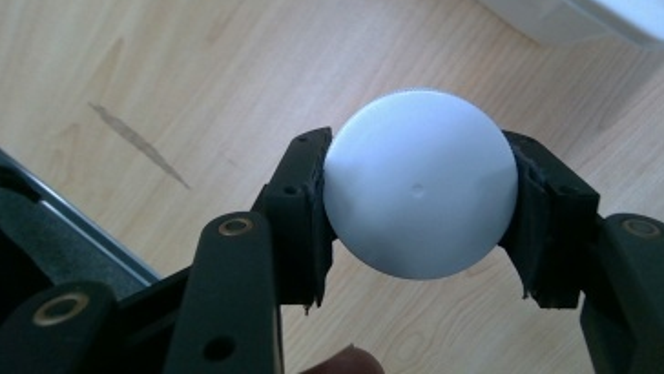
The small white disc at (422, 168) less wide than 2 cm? no
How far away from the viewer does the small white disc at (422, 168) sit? About 0.088 m from the camera.
